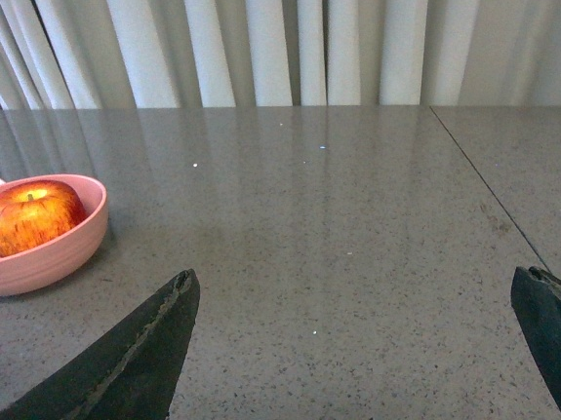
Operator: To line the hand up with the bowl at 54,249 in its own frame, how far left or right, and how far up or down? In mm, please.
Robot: 206 mm left; 117 mm down
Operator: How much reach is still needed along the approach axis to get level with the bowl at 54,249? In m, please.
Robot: 0.156 m
